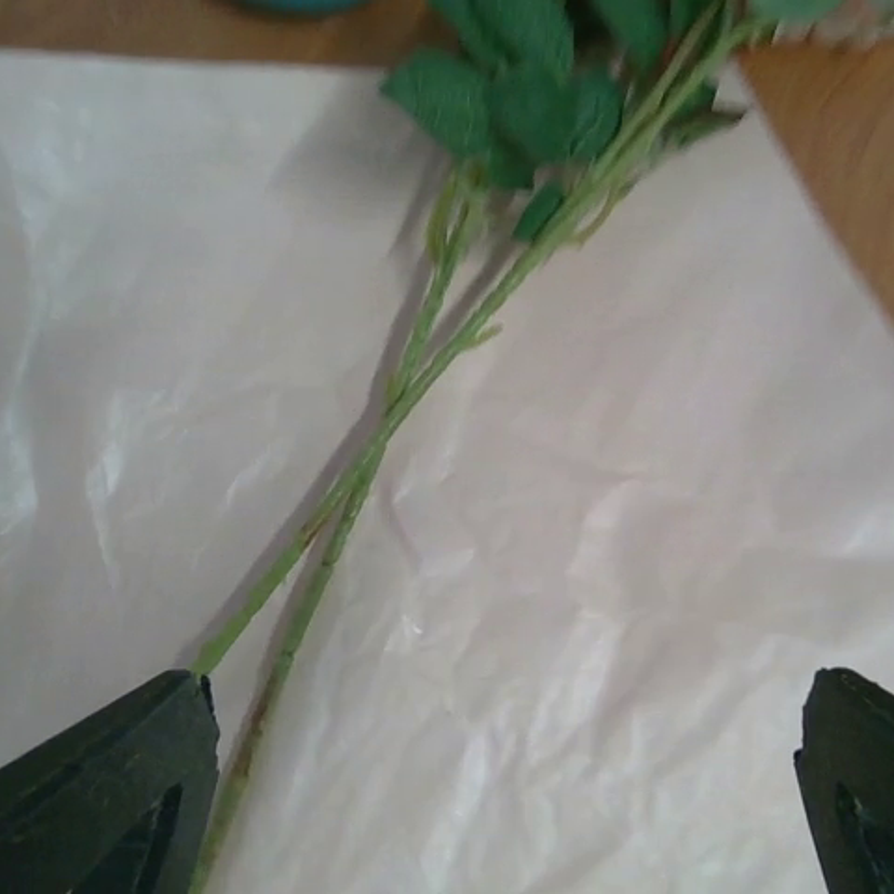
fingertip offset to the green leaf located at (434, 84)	2.1cm left, then 7.9cm up, then 15.9cm forward.
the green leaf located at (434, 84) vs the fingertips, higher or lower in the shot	Higher.
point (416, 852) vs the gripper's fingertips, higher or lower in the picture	Lower.
